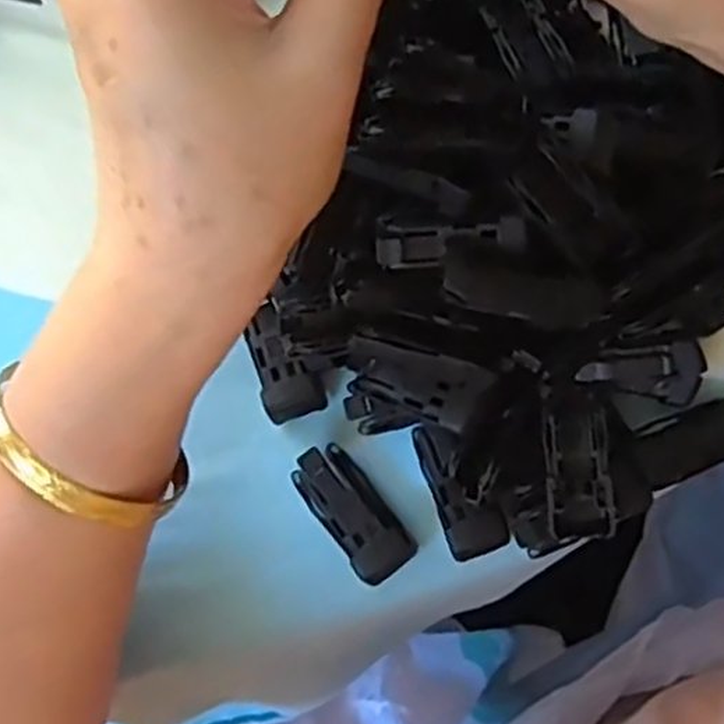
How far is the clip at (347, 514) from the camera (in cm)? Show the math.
Opposite edges: (308, 450), (397, 572)
Physical span ≈ 5.0 cm
Apparent span = √((397 - 308)² + (572 - 450)²) = 151 px
Focal length ≈ 900 px
Depth = focal length · physical span / apparent span = 900 · 5.0 / 151 = 29.8 cm
